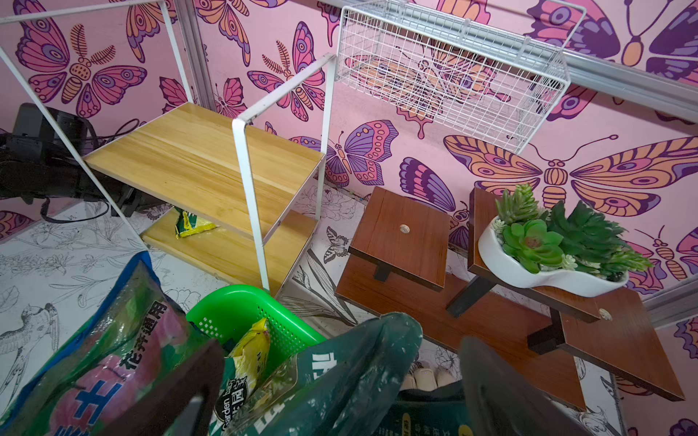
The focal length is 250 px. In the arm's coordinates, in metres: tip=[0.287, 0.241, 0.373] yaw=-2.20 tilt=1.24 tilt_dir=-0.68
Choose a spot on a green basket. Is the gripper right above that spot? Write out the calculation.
Green basket: pixel (238, 305)
Going straight down, the gripper lands at: (325, 395)
Error right in the picture: about -0.123 m
Error up in the picture: about 0.139 m
Picture right, in the arm's axes = (cos(yaw), sin(yaw)) = (cos(-2.20), sin(-2.20)) = (-0.589, -0.808)
Picture up, in the arm's axes = (-sin(yaw), cos(yaw)) = (0.808, -0.589)
Move = error right * picture right + error up * picture up = -0.123 * (-0.589, -0.808) + 0.139 * (0.808, -0.589) = (0.185, 0.018) m
Goal = tip + move = (0.287, 0.241) + (0.185, 0.018) = (0.472, 0.259) m
Length of the move = sqrt(0.185^2 + 0.018^2) = 0.186 m
Lined up (within 0.02 m)? 0.186 >= 0.02, so no
